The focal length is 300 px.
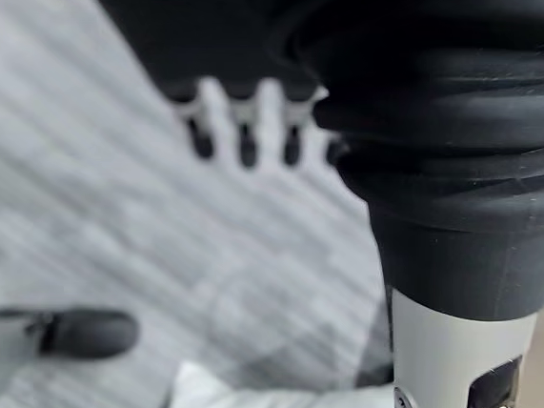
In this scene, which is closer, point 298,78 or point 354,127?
point 354,127

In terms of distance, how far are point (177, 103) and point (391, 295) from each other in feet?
0.331

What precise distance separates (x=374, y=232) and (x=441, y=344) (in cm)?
3.6

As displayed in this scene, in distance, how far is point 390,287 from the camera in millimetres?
91

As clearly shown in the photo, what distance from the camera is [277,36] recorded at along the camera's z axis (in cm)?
7.3

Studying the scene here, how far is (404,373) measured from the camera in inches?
3.66

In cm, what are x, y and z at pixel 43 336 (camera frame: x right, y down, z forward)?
(-27.2, 15.8, 35.9)

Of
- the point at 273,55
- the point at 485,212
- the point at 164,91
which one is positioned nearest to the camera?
the point at 485,212

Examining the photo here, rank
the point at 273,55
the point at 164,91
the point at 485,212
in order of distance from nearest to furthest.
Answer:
the point at 485,212 → the point at 273,55 → the point at 164,91

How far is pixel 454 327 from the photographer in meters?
0.077

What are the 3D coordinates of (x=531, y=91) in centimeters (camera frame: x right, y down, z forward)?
(4.7, -2.0, 5.3)

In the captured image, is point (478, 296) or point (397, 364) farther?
point (397, 364)

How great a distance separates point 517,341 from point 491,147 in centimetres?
5.6

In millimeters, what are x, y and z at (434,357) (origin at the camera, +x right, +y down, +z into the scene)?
(47, 44, 83)

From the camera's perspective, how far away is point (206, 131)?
0.146 meters

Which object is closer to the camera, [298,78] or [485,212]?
[485,212]

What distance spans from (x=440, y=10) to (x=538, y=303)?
0.073m

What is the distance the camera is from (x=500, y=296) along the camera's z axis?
7.0 centimetres

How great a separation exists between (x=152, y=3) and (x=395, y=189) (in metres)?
0.066

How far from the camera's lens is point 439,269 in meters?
0.073

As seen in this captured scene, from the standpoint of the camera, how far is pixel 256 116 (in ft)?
0.465

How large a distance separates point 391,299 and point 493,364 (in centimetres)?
3.0

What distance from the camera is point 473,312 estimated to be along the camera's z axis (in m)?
0.073
